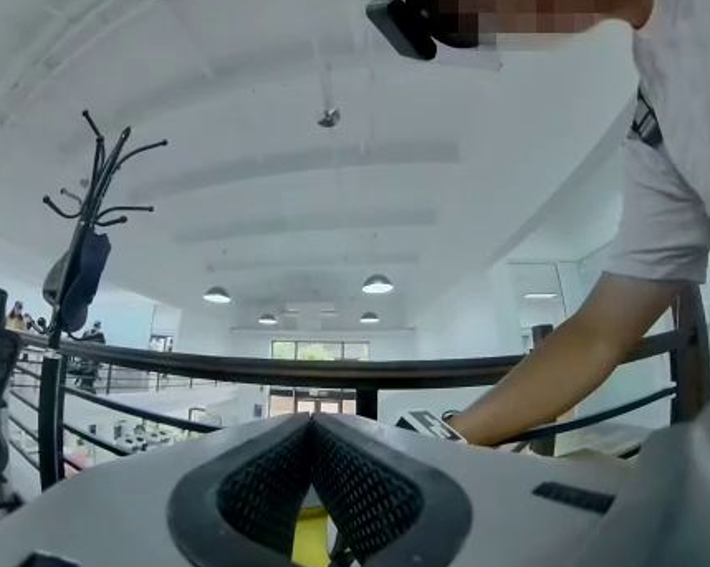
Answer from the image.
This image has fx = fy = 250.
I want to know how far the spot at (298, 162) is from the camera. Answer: 143.5 inches
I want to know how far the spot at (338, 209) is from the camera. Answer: 186.8 inches
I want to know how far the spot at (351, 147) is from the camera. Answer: 136.8 inches
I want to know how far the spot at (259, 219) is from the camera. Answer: 188.6 inches
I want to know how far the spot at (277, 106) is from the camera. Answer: 105.0 inches
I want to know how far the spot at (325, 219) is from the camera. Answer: 196.9 inches
